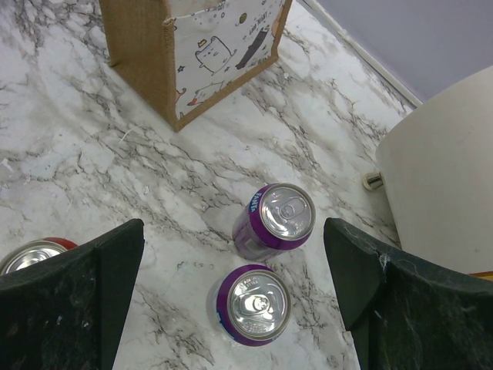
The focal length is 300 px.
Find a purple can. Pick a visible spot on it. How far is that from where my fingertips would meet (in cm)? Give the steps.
Where the fingertips would meet: at (234, 223), depth: about 14.9 cm
Purple can: at (276, 223), depth: about 27.0 cm
Ahead = object depth - fingertip depth = 27.0 - 14.9 = 12.1 cm
Right of the fingertips: about 3.2 cm
Down from the fingertips: about 1.4 cm
Total distance = sqrt(ahead^2 + right^2 + down^2) = sqrt(12.1^2 + 3.2^2 + 1.4^2) = 12.6 cm
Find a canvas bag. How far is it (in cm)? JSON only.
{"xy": [186, 53], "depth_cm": 30.6}
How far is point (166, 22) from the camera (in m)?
0.259
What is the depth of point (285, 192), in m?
0.282
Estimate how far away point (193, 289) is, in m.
0.342
